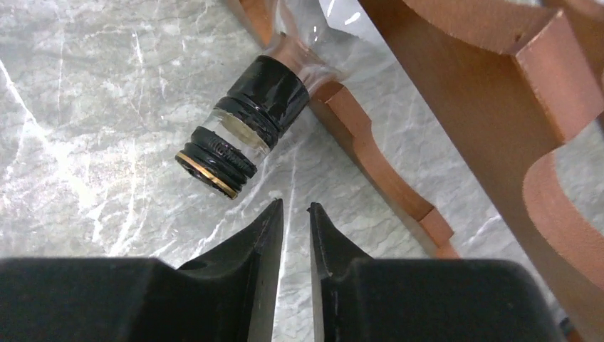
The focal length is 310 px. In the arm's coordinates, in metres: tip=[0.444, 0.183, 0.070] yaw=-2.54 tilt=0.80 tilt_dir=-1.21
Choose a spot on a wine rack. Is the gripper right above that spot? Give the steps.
Wine rack: at (542, 64)
Going straight down, the gripper lands at: (278, 189)
Error right in the picture: about 0.036 m
Error up in the picture: about 0.048 m
Picture right, in the arm's axes = (cos(yaw), sin(yaw)) = (cos(-2.54), sin(-2.54)) = (-0.824, -0.566)
Picture up, in the arm's axes = (-sin(yaw), cos(yaw)) = (0.566, -0.824)
Move = error right * picture right + error up * picture up = 0.036 * (-0.824, -0.566) + 0.048 * (0.566, -0.824) = (-0.002, -0.060) m
Target = tip + move = (0.444, 0.183) + (-0.002, -0.060) = (0.442, 0.123) m
Length of the move = sqrt((-0.002)^2 + (-0.060)^2) = 0.060 m
Lined up (within 0.02 m)? 0.060 >= 0.02, so no
